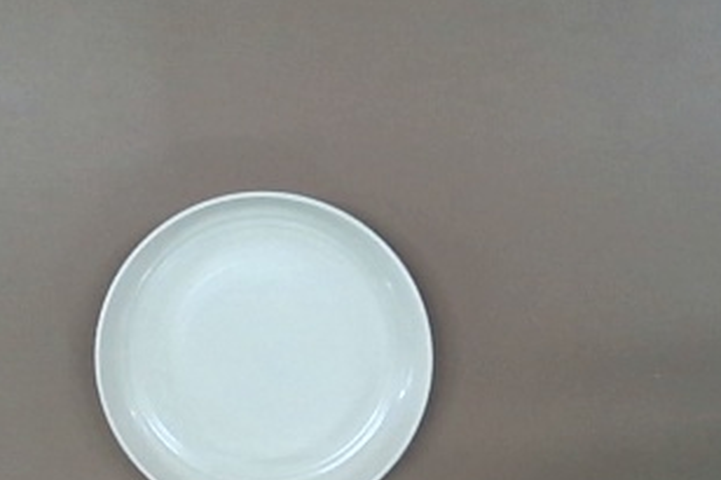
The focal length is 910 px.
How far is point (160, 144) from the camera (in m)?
0.543
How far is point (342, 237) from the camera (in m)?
0.530
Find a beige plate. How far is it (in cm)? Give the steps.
Pixel: (261, 359)
Opposite edges: (94, 359), (434, 359)
Apparent size = 434 − 94 = 340 px
True size ≈ 20.0 cm
Distance from the camera = focal length × true size / apparent size = 910 × 20.0 / 340 = 53.5 cm
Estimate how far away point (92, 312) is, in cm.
55.7
